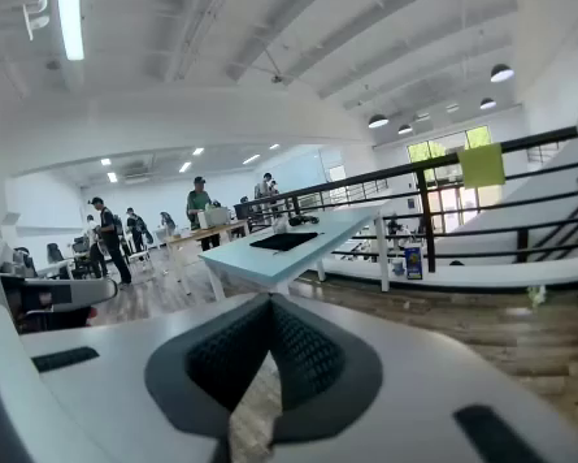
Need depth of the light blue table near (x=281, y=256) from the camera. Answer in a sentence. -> Measured from the camera, the light blue table near (x=281, y=256) is 2.8 ft away.
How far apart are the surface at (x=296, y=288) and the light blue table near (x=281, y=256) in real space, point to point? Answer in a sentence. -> The vector from the surface at (x=296, y=288) to the light blue table near (x=281, y=256) has a length of 4.4 ft.
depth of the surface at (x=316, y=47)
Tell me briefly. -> The surface at (x=316, y=47) is at a depth of 9.6 ft.
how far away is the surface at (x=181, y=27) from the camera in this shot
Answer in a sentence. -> The distance between the lens and the surface at (x=181, y=27) is 4.7 ft.
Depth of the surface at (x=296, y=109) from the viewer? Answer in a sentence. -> Relative to the camera, the surface at (x=296, y=109) sits at a depth of 14.5 ft.
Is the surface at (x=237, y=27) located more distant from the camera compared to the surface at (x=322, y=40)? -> No.
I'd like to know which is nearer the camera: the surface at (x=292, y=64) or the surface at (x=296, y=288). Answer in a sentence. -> Of the surface at (x=292, y=64) and the surface at (x=296, y=288), the lower depth value goes to the surface at (x=296, y=288).
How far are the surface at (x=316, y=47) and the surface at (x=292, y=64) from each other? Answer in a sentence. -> A string stretched from the surface at (x=316, y=47) to the surface at (x=292, y=64) would measure 2.1 ft.
